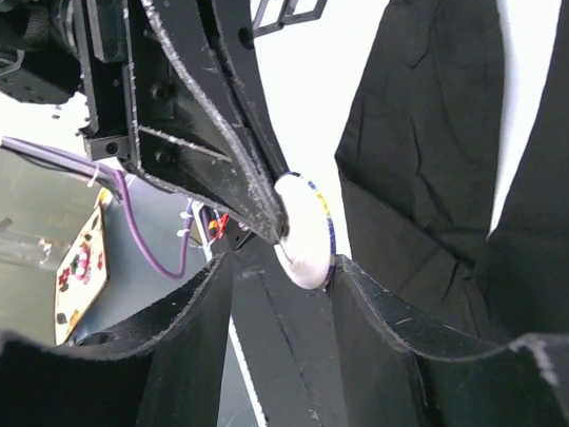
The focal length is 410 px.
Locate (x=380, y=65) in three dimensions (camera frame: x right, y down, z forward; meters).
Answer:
(0.091, -0.140, 0.390)

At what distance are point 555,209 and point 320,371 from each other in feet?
0.696

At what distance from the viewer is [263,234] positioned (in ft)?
0.517

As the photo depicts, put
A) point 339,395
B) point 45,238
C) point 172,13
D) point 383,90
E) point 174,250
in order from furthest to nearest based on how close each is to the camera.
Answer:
point 45,238, point 174,250, point 383,90, point 339,395, point 172,13

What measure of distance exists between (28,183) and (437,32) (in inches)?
54.52

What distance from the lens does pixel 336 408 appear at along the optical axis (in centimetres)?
32.1

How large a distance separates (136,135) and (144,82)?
0.073ft

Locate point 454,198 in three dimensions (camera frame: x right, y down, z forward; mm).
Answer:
(123, -11, 298)

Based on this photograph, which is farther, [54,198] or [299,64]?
[54,198]

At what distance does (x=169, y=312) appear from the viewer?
0.091 meters

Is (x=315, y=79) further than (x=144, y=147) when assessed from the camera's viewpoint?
Yes

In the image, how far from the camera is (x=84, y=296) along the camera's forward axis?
72.5cm

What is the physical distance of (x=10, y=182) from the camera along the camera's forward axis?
130.7cm

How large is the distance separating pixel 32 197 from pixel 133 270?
0.927 m

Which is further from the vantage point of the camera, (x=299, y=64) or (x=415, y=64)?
(x=299, y=64)

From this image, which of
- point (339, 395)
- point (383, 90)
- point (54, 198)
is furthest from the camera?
point (54, 198)

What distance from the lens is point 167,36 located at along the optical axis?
0.463 ft

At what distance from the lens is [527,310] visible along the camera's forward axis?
24.5 centimetres

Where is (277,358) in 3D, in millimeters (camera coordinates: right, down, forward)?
(-6, 135, 380)

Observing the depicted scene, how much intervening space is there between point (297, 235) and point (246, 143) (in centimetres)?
3.8

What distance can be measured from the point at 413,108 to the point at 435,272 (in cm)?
13.9

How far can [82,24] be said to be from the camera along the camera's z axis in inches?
6.15

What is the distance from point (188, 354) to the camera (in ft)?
0.256
